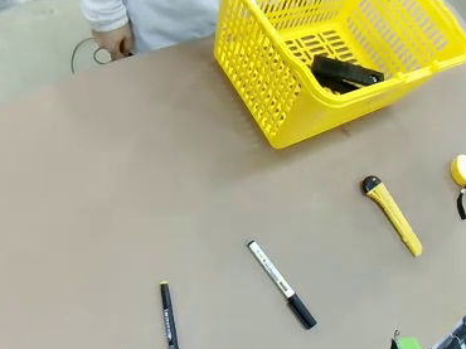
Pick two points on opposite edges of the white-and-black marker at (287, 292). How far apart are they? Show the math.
Real size ≈ 13.6 cm
Edges: (251, 241), (311, 326)
Size in pixels = sqrt((311 - 251)^2 + (326 - 241)^2) = 104 px
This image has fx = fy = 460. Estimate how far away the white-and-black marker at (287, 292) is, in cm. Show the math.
Distance = focal length * real size / size in pixels = 460 * 13.6 / 104 = 60.2 cm
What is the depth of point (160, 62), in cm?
65.1
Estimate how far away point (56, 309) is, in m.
0.498
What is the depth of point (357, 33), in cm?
76.0
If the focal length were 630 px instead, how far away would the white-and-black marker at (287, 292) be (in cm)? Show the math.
Distance = focal length * real size / size in pixels = 630 * 13.6 / 104 = 82.4 cm
